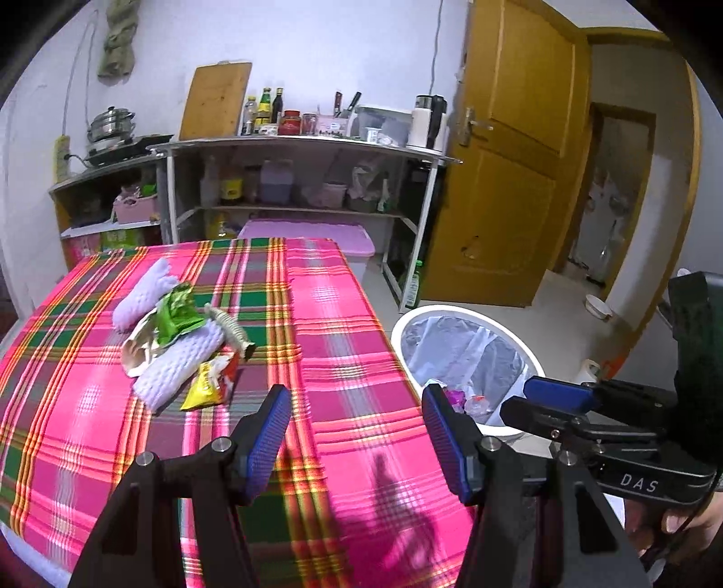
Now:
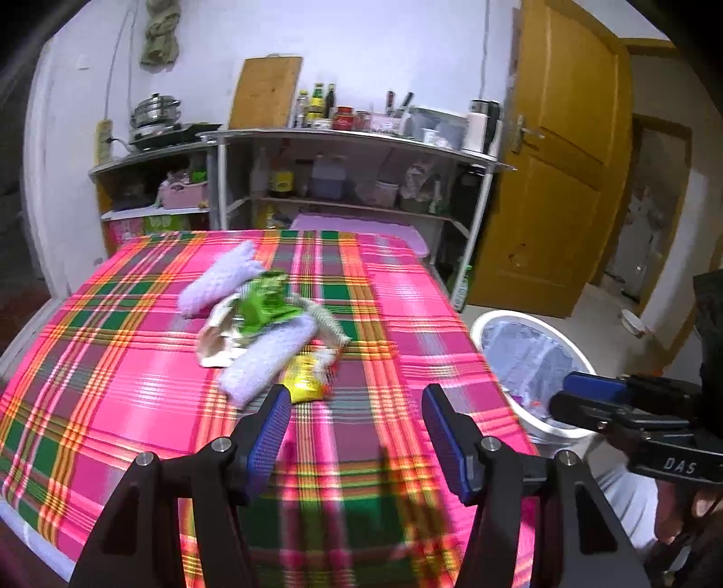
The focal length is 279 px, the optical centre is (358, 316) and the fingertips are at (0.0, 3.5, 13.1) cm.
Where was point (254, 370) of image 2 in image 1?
[161, 378]
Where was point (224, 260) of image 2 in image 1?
[144, 277]
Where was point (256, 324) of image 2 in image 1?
[168, 335]
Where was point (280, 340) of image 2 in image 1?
[186, 349]
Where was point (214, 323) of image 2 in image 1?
[133, 337]
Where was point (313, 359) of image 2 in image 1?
[209, 366]
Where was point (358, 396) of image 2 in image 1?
[256, 399]
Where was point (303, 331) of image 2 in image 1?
[208, 340]
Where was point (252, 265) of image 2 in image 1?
[166, 281]
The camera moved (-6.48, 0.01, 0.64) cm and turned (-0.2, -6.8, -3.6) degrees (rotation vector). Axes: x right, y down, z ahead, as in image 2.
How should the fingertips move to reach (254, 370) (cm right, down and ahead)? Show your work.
Same point in image 1: (161, 378)
Lens distortion: too large to triangulate
Depth ≈ 19.9 cm
Right of the camera ≈ -8.0 cm
Down from the camera ≈ 4.1 cm
Offset = (right, down, depth) - fingertips = (-8.0, 4.1, 19.9) - (0.0, 3.5, 13.1) = (-8.0, 0.6, 6.8) cm
If I closed now, would that point be between the fingertips? no
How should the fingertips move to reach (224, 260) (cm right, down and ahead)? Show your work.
Same point in image 1: (144, 277)
Lens distortion: too large to triangulate
Depth ≈ 25.4 cm
Right of the camera ≈ -13.6 cm
Down from the camera ≈ -5.7 cm
Offset = (right, down, depth) - fingertips = (-13.6, -5.7, 25.4) - (0.0, 3.5, 13.1) = (-13.6, -9.2, 12.3) cm
If I closed now, would that point be between the fingertips? no
